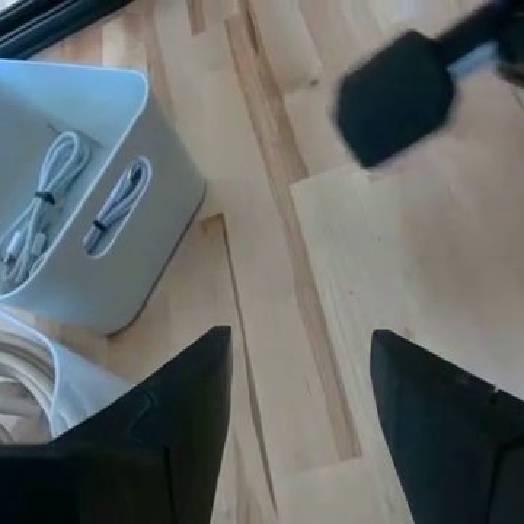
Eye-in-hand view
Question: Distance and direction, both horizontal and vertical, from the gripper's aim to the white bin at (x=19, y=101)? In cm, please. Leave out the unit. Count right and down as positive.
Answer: [-18.8, -5.2]

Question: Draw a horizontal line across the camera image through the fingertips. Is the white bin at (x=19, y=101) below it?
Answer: no

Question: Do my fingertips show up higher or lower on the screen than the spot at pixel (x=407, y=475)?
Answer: higher

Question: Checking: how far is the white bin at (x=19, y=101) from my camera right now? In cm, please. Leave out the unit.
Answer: 34.5

